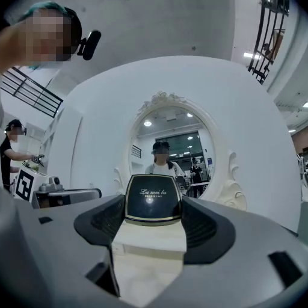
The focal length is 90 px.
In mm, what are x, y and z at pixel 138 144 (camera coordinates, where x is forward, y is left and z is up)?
(566, 101, 63)

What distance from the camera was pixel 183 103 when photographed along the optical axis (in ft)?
1.495

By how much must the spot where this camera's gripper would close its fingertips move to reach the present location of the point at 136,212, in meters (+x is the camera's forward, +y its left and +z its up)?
(-0.027, 0.011, -0.008)

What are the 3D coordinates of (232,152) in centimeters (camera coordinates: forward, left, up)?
(31.9, -33.7, 0.5)

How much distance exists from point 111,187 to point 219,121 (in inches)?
28.27

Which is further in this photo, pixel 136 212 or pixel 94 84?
pixel 94 84

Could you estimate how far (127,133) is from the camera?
537 millimetres

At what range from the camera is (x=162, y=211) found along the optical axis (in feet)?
0.275

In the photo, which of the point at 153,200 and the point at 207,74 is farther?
the point at 207,74

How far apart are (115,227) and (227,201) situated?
42.4cm

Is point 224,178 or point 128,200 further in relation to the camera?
point 224,178

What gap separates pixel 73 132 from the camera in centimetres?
82.0

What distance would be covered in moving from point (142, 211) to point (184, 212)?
0.042 metres

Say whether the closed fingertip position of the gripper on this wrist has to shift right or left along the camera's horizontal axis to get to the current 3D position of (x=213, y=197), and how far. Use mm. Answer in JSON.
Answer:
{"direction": "right", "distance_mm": 249}

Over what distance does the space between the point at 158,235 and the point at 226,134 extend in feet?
1.790

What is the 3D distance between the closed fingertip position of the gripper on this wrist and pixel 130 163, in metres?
0.433

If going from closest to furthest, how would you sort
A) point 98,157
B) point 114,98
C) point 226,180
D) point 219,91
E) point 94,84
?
point 226,180
point 219,91
point 98,157
point 114,98
point 94,84

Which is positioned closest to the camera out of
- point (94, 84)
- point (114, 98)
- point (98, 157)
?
point (98, 157)

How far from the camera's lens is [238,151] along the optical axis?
0.325 meters

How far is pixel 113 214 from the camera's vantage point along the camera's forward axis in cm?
6.7

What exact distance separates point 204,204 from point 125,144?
0.519 metres

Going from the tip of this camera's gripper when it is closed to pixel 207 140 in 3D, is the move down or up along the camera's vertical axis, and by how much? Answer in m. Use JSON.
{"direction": "up", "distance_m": 0.122}

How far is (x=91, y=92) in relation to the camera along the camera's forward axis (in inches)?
42.77

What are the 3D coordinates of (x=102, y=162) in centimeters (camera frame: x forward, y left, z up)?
(60.0, 36.7, -6.4)

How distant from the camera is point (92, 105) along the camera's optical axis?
3.058ft

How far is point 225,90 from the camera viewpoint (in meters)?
0.413

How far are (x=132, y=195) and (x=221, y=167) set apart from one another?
1.301 feet
